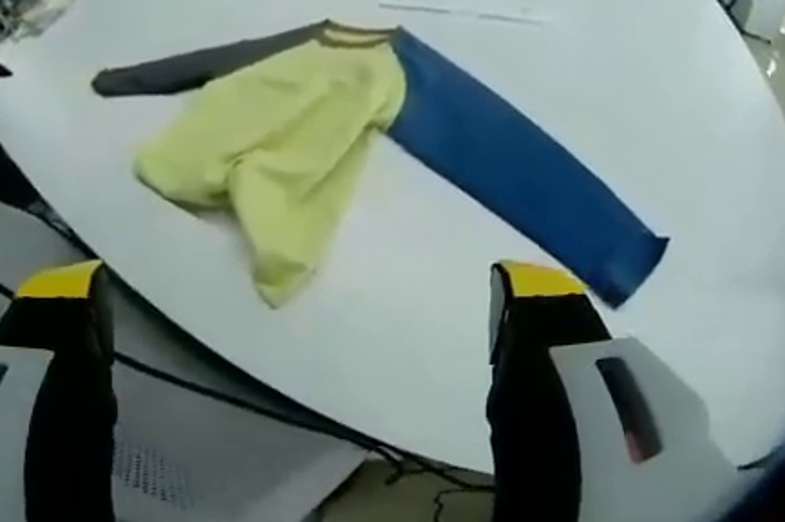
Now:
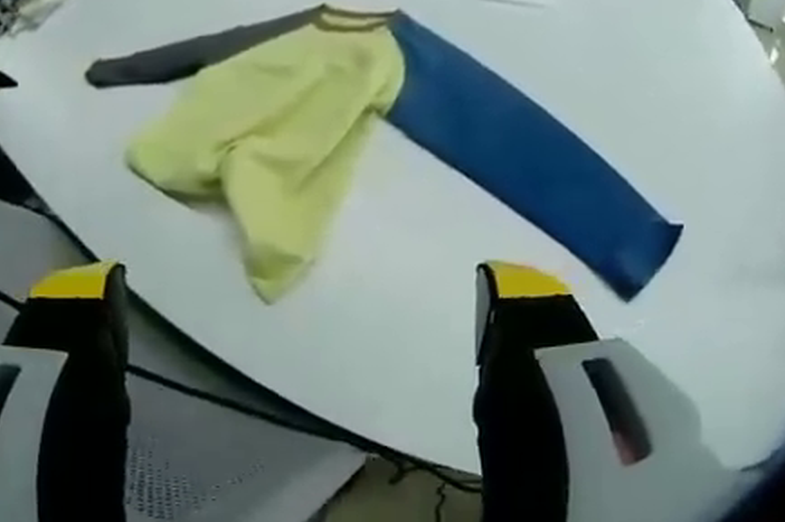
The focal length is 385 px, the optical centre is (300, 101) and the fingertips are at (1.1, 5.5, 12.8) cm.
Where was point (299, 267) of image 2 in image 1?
[302, 274]
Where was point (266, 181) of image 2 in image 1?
[272, 193]
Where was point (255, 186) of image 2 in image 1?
[262, 198]
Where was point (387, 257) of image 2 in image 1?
[388, 267]
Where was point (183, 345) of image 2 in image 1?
[184, 344]
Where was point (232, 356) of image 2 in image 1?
[234, 355]
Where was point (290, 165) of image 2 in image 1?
[294, 178]
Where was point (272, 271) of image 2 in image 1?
[277, 278]
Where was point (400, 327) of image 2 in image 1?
[401, 334]
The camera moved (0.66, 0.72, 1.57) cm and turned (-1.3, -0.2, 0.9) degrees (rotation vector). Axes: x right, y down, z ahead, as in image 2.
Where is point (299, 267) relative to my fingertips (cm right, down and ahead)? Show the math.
Same point in image 1: (302, 274)
Lens distortion: small
With the camera's turn undone = (302, 274) rotated by (1.3, 0.2, -0.9) degrees = (306, 264)
Disparity in x = 306 - 299 = 7 px, too small to triangulate
Depth by eye ≈ 28.4 cm
Right of the camera ≈ -0.1 cm
Down from the camera ≈ 13.2 cm
From the fingertips = (right, down, depth) - fingertips = (-0.1, 13.2, 28.4) - (1.1, 5.5, 12.8) = (-1.2, 7.7, 15.6) cm
Between the fingers? no
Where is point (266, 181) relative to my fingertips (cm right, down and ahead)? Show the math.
Same point in image 1: (272, 193)
Lens distortion: small
With the camera's turn undone = (272, 193) rotated by (1.3, 0.2, -0.9) degrees = (275, 184)
Disparity in x = 275 - 266 = 9 px, too small to triangulate
Depth by eye ≈ 34.0 cm
Right of the camera ≈ -3.1 cm
Down from the camera ≈ 7.2 cm
From the fingertips = (right, down, depth) - fingertips = (-3.1, 7.2, 34.0) - (1.1, 5.5, 12.8) = (-4.2, 1.7, 21.2) cm
Between the fingers? no
